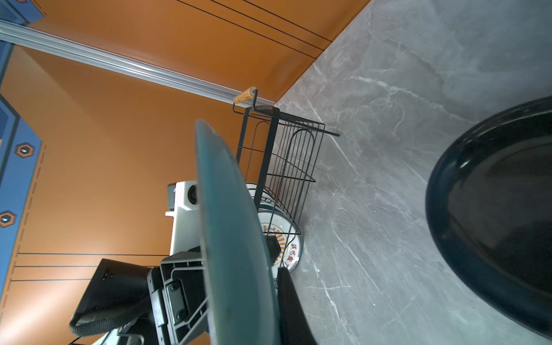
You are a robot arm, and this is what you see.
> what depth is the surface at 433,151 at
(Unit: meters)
about 0.234 meters
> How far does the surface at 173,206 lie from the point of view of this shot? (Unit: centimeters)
about 21.9 centimeters
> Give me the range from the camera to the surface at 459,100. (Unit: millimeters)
about 217 millimeters
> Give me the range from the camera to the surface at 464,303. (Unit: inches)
about 7.4 inches
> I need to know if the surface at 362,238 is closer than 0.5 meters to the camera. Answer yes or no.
yes
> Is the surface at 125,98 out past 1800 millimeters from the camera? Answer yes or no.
no
